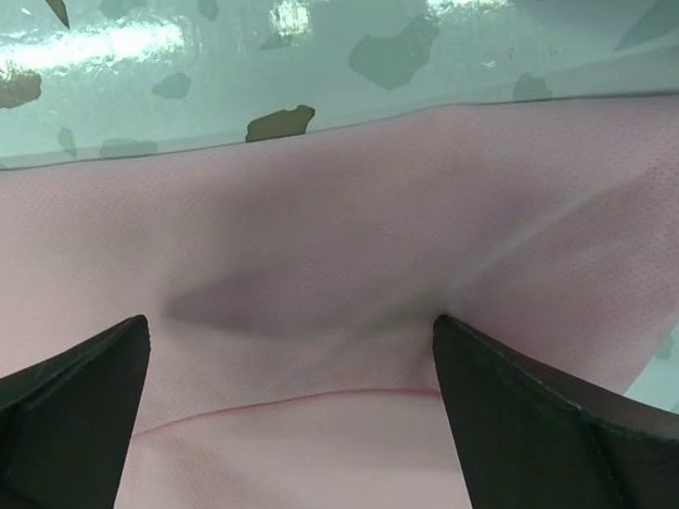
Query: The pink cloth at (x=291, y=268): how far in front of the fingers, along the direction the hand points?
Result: That'd be 1.5 cm.
